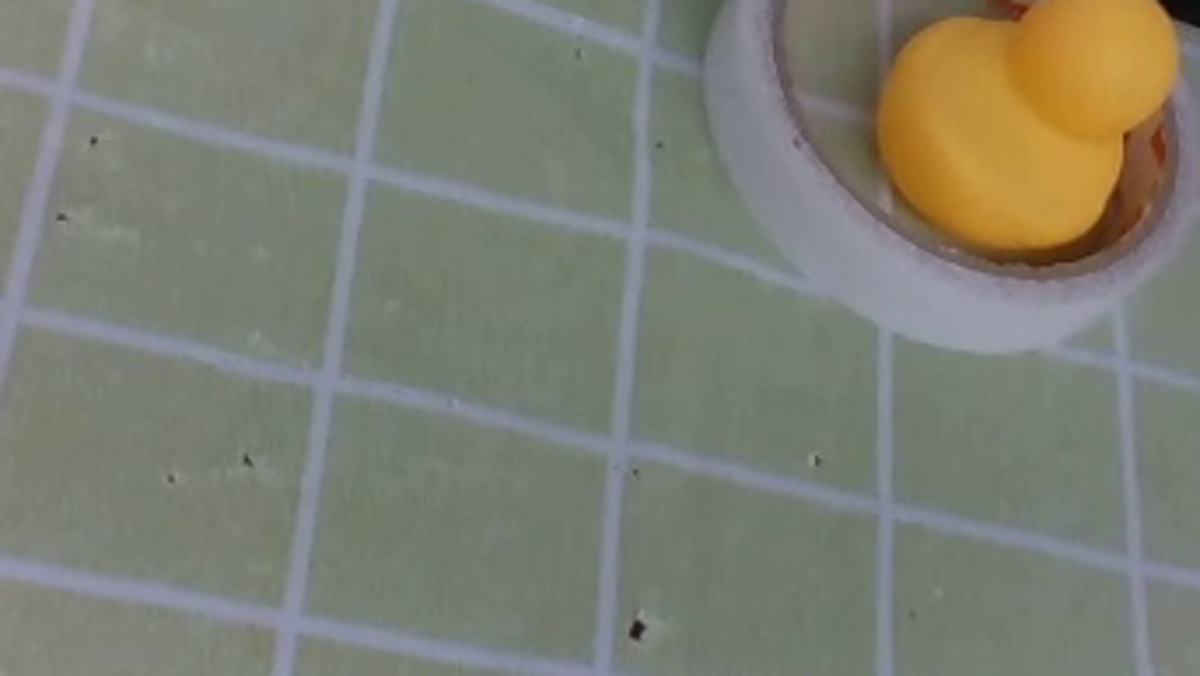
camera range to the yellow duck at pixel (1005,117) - 0.40 m
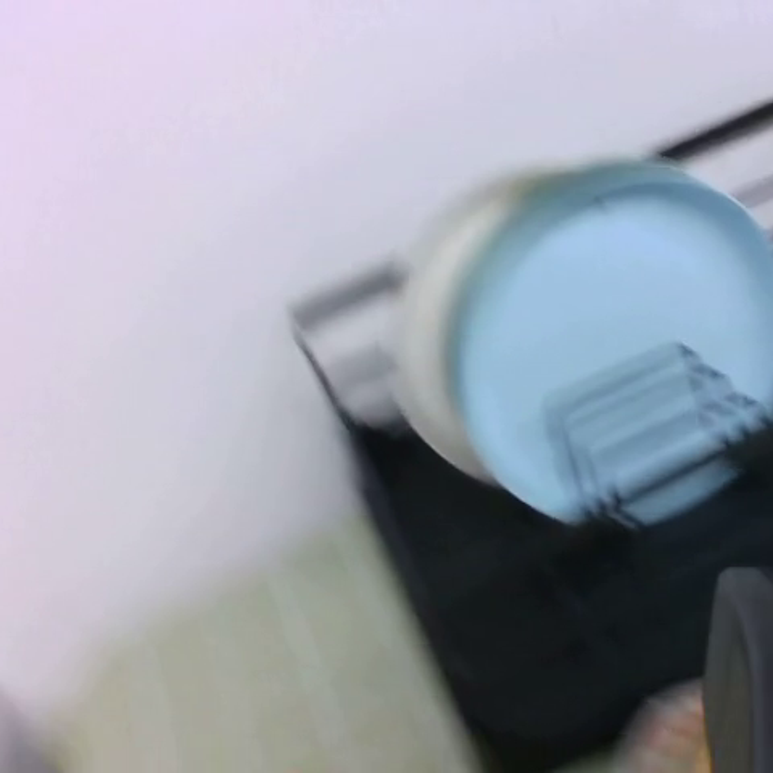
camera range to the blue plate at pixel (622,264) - 0.51 m
